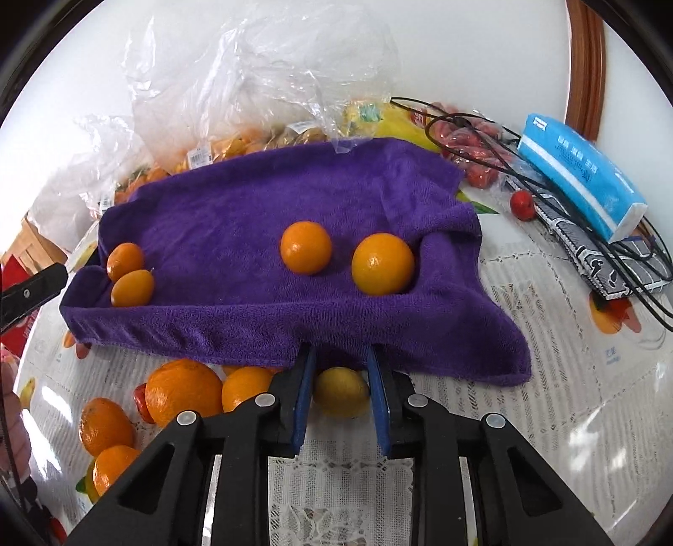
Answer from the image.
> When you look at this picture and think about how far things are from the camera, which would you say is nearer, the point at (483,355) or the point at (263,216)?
point at (483,355)
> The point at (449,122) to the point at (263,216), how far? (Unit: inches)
9.4
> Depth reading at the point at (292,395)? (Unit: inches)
3.1
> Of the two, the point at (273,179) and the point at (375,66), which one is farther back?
point at (273,179)
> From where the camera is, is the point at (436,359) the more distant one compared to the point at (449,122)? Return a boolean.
False
